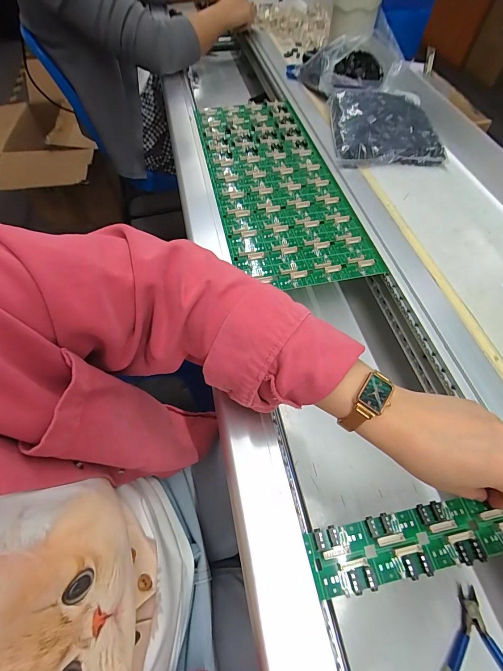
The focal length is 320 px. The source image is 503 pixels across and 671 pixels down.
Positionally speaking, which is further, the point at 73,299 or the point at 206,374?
the point at 206,374

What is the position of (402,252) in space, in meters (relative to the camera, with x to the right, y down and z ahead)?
(0.188, -0.103, 0.403)

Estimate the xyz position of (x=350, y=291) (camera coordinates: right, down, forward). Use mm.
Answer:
(163, -73, 533)

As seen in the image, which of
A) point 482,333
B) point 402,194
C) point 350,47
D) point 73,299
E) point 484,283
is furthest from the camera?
point 350,47

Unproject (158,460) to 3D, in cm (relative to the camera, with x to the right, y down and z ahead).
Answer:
(-8.8, 11.9, 30.8)

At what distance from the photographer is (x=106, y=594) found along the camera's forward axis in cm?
20.1

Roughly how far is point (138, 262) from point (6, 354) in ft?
0.31

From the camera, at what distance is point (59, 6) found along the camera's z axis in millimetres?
602

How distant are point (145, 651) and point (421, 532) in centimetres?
22.8

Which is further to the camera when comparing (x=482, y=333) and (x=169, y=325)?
(x=482, y=333)

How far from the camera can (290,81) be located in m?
0.70

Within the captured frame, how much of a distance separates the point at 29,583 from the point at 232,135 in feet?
2.06

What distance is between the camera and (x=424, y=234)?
0.42m

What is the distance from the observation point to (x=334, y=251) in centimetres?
41.6

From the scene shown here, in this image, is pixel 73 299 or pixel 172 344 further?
pixel 172 344

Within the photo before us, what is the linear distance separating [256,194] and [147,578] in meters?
0.47

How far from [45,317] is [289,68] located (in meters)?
0.76

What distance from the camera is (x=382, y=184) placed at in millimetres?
474

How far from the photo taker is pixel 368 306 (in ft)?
1.76

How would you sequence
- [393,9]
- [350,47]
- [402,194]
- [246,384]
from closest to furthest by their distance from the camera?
[246,384]
[402,194]
[350,47]
[393,9]

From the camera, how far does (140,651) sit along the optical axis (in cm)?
23.9

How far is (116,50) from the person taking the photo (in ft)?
2.14

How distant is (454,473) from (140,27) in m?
0.88
